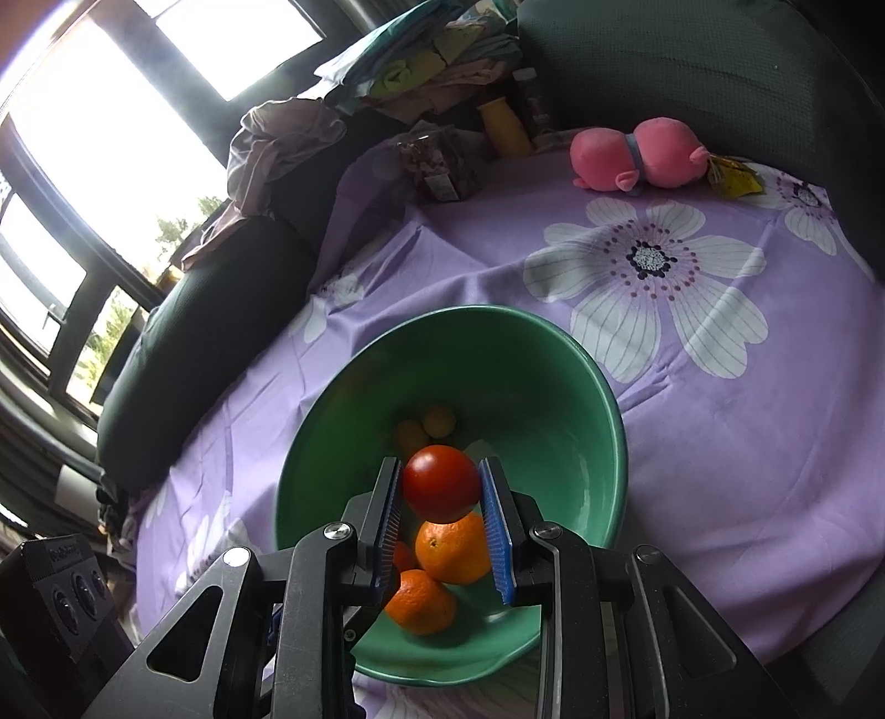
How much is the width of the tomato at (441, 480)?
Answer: 2.7 cm.
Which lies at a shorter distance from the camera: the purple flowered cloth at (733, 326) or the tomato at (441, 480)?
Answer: The tomato.
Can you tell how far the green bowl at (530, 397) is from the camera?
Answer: 20.8 cm.
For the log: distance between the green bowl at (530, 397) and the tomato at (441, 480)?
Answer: 11.7 cm.
